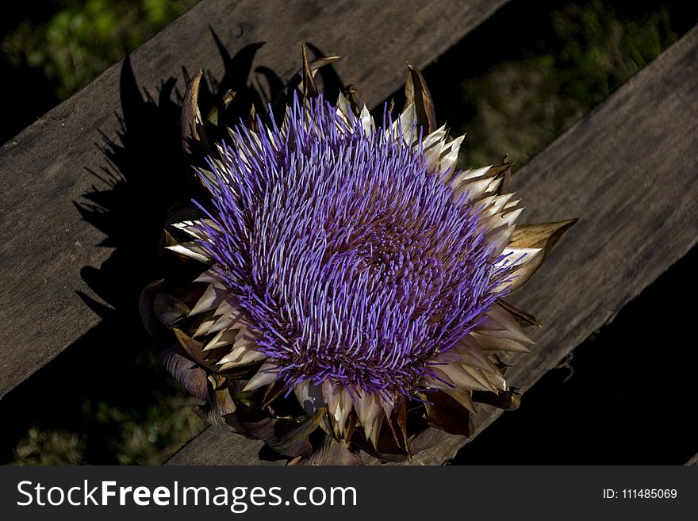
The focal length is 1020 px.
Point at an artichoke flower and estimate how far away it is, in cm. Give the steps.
Pixel: (344, 276)
Endpoints: (170, 222), (531, 339)
Apparent size = sqrt((531 - 170)^2 + (339 - 222)^2) = 379 px
True size ≈ 14.0 cm
Distance from the camera = focal length * true size / apparent size = 1020 * 14.0 / 379 = 37.7 cm
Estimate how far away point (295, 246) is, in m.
0.366
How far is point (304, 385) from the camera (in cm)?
37.1
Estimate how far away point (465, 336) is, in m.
0.379
